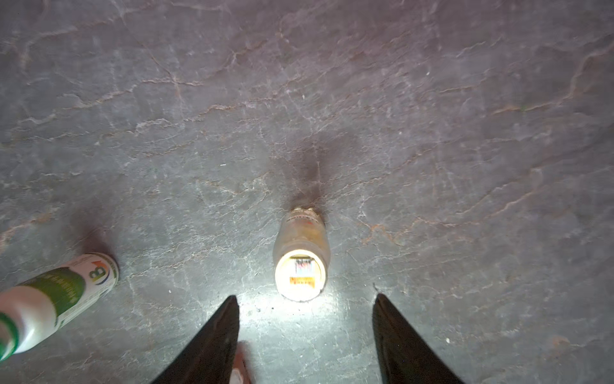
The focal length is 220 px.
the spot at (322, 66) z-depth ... 22.8 centimetres
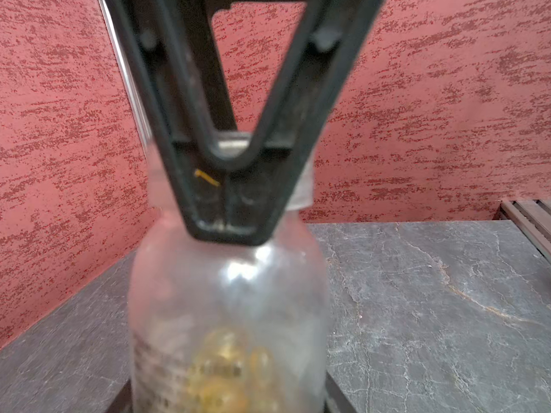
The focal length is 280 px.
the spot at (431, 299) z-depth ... 37.6 centimetres
